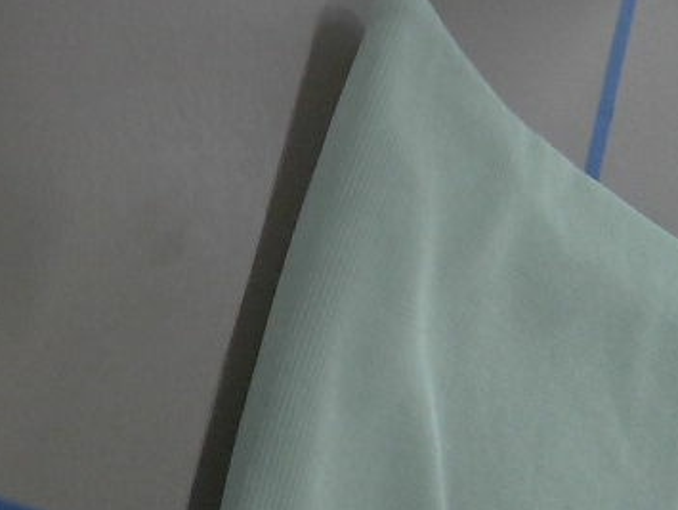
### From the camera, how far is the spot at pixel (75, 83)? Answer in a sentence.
The camera depth at the spot at pixel (75, 83) is 9.5 in.

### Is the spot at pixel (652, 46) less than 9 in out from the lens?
No

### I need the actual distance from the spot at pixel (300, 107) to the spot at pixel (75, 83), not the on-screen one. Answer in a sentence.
Measured in 3D, the distance from the spot at pixel (300, 107) to the spot at pixel (75, 83) is 3.2 in.

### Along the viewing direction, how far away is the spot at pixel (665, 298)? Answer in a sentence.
The z-distance from the camera to the spot at pixel (665, 298) is 16.5 in.

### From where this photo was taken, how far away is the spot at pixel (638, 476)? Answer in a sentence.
From the viewpoint of this photo, the spot at pixel (638, 476) is 15.4 in away.

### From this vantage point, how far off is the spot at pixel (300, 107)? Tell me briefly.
The spot at pixel (300, 107) sits 11.6 in from the camera.

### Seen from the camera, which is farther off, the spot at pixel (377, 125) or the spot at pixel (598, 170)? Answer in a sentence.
Comparing how far the spot at pixel (377, 125) and the spot at pixel (598, 170) are from the camera, the farther is the spot at pixel (598, 170).

